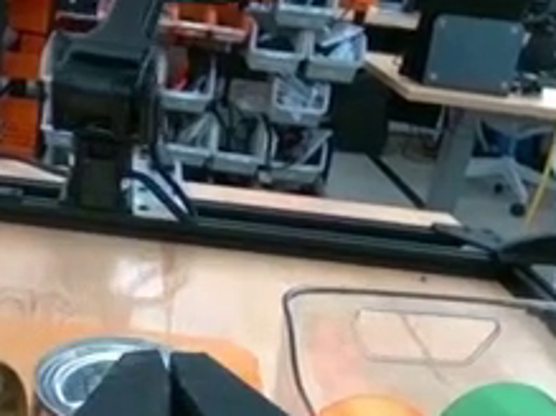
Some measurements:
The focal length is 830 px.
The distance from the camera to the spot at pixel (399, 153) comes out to 3818 millimetres.
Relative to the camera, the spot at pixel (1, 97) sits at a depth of 2272 millimetres.
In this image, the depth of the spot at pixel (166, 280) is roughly 654 millimetres.
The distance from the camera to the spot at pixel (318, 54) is 2156 millimetres.
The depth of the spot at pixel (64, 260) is 636 millimetres.
